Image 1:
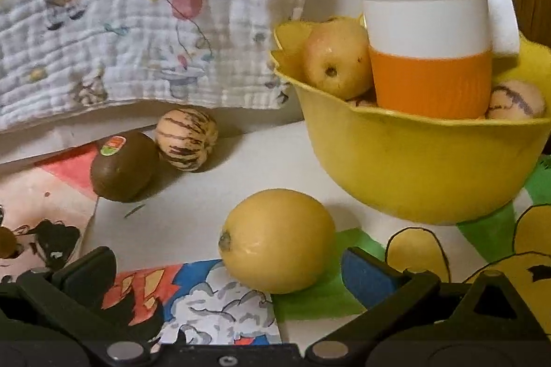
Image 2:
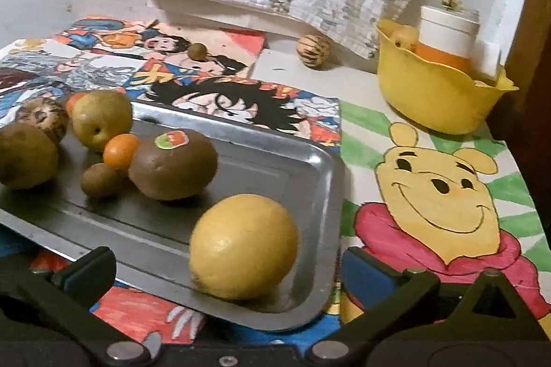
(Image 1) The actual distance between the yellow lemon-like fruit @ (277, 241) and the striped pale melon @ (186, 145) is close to 14 centimeters.
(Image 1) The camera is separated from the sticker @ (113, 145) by 27 centimeters.
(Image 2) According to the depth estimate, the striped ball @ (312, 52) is 50 centimeters from the camera.
